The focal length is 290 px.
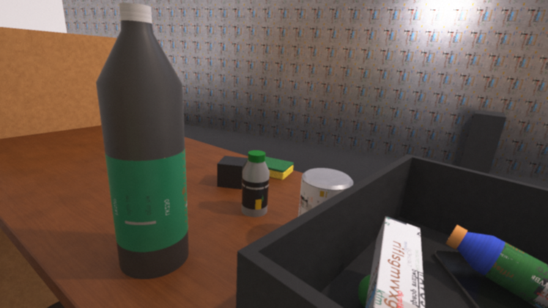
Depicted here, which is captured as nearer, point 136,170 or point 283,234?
point 283,234

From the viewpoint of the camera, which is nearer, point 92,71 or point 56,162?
point 56,162

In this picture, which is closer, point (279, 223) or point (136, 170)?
point (136, 170)

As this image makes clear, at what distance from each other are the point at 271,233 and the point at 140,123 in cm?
17.4

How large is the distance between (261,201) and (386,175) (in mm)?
210

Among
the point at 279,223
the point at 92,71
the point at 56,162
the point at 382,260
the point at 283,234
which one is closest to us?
the point at 283,234

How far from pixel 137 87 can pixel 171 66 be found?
5.2 centimetres

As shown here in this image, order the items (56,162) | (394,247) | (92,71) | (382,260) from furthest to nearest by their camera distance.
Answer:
1. (92,71)
2. (56,162)
3. (394,247)
4. (382,260)

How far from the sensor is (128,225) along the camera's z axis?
0.332 m

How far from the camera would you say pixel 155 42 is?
0.307m

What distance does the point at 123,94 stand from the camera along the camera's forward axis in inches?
11.21

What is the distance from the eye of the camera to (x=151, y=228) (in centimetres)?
33.6

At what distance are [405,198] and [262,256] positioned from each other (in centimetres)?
38.6

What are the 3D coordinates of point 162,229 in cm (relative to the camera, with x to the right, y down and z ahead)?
(-13.3, 9.0, 34.3)

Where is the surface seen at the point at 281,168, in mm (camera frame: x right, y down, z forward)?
(17, 34, 677)

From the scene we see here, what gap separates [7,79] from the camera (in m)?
0.822

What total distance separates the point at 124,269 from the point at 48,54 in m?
0.857

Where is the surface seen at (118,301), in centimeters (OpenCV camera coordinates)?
(-17.3, 16.5, 32.1)

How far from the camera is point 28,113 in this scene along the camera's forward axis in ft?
2.881

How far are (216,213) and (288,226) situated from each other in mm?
274

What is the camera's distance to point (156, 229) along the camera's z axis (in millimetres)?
339

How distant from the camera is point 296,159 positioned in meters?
2.800

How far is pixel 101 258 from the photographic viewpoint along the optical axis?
15.16 inches
